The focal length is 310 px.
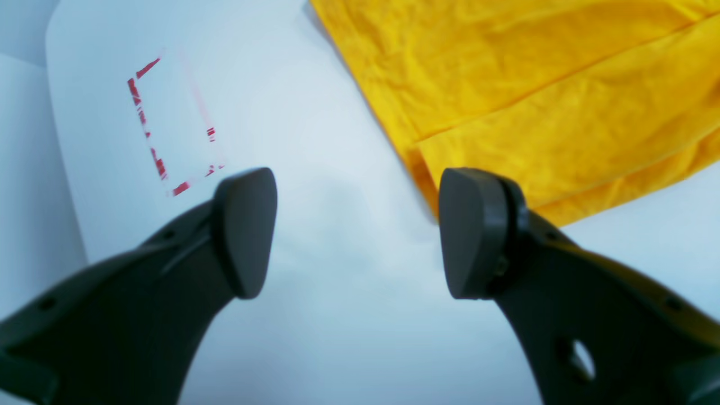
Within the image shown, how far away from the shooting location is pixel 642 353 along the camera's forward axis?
0.166 ft

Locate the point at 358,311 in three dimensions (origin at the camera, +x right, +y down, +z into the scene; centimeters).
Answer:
(-0.6, 8.3, 23.9)

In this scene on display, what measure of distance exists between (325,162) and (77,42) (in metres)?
0.402

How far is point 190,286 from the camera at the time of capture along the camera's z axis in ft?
0.241

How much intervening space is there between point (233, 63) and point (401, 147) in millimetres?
193

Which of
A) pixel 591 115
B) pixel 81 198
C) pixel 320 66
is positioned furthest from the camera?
pixel 81 198

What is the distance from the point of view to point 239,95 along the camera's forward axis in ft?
0.958

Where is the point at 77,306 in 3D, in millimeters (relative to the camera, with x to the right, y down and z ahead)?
(-48, 17, 50)

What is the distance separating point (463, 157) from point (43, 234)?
1.957ft

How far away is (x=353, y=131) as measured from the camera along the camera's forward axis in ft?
0.816

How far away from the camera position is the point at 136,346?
2.38 inches

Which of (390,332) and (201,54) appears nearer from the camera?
(390,332)

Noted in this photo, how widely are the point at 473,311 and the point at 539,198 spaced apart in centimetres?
8.7

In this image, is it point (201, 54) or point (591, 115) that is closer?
point (591, 115)

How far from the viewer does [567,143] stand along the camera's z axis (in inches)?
7.53

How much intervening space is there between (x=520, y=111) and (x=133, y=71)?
40.6 cm

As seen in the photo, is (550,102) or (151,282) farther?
(550,102)

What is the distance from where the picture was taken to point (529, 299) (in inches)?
3.00

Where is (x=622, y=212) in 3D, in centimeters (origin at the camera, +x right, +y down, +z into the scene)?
(15.9, 0.4, 18.8)

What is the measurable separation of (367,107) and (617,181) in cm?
17.7

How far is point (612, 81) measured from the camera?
187mm

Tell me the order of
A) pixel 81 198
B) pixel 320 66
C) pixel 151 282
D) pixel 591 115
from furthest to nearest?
1. pixel 81 198
2. pixel 320 66
3. pixel 591 115
4. pixel 151 282

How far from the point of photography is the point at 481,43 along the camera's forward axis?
0.219m
